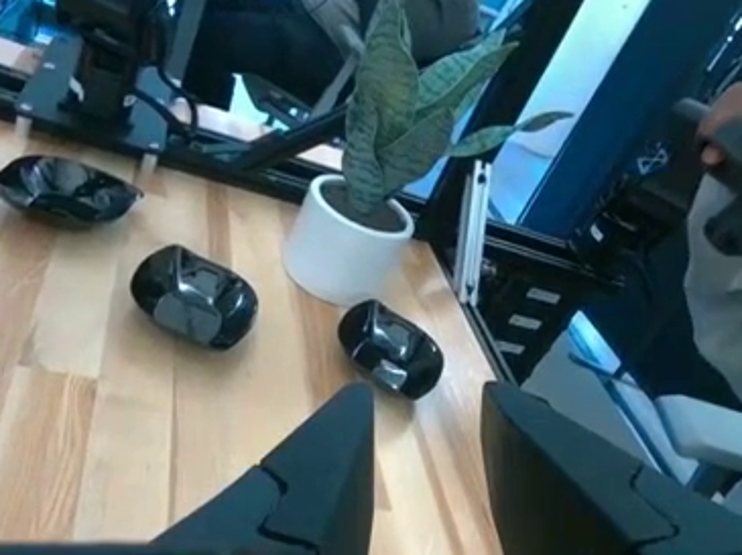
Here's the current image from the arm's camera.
* **the plant distance (gripper tips):** 0.409 meters
